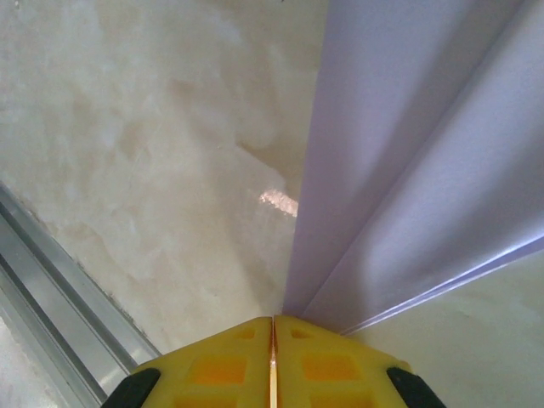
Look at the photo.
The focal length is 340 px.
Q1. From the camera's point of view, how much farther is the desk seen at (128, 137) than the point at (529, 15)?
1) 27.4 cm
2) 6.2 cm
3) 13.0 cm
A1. 2

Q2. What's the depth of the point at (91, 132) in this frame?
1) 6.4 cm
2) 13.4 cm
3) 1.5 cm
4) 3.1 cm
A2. 2

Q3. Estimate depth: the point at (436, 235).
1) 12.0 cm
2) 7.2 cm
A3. 2

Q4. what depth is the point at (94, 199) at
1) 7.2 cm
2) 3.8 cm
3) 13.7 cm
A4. 3

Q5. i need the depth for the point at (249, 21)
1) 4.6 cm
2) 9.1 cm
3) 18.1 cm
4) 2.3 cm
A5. 2

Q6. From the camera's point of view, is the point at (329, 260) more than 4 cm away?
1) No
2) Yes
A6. 2

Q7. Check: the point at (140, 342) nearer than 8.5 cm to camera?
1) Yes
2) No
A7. 2

